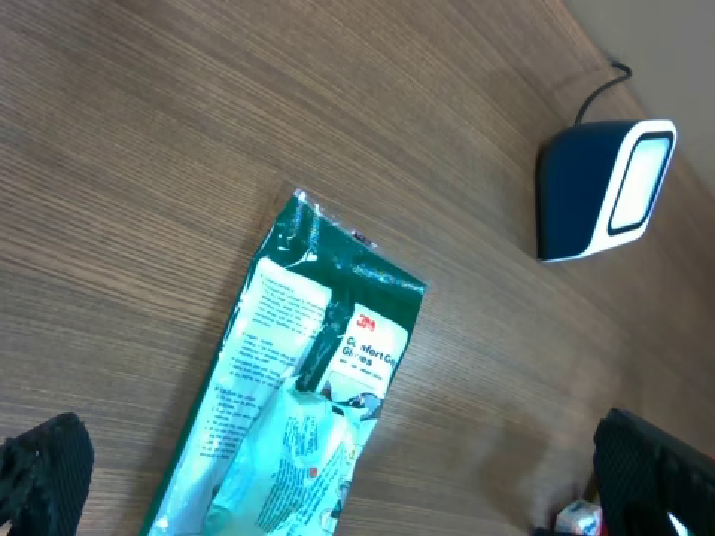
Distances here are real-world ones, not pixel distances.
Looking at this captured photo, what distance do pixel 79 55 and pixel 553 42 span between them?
1.299 feet

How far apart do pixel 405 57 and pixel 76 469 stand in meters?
0.331

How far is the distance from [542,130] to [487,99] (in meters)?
0.079

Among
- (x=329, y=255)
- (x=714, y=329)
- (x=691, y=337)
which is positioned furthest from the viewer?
(x=714, y=329)

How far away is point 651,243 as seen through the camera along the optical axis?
0.584m

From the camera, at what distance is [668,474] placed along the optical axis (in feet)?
0.244

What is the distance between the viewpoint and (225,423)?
268 mm

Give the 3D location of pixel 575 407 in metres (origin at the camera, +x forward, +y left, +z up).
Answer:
(0.508, -0.228, -0.146)

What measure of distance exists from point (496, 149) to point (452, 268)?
110 millimetres

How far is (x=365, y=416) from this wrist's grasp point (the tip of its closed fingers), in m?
0.236

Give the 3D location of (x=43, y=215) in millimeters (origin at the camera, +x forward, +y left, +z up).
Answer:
(223, 149, 25)

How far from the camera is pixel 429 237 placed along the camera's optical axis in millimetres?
369

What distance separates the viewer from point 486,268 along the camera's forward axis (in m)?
0.410

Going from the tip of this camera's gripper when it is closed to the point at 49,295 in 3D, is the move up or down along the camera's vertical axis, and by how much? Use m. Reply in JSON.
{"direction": "up", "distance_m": 0.021}

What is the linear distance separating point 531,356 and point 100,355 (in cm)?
36.5

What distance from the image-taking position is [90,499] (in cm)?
24.2

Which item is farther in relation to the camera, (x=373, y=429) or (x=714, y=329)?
(x=714, y=329)

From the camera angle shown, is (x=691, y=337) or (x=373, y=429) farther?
(x=691, y=337)

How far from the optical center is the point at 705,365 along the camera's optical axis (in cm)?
70.4

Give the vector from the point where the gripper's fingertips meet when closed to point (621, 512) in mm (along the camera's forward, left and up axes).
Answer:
(-10, -50, -9)

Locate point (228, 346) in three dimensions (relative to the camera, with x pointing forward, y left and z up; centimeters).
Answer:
(26.7, 7.2, -4.4)

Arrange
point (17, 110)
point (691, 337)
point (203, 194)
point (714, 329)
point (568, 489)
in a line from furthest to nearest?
1. point (714, 329)
2. point (691, 337)
3. point (568, 489)
4. point (203, 194)
5. point (17, 110)

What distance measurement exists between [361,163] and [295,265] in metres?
0.088

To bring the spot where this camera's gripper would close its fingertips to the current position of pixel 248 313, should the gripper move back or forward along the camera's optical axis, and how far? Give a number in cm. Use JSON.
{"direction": "forward", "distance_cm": 17.8}

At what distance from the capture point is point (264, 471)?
10.20 inches

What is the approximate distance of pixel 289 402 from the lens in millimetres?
254
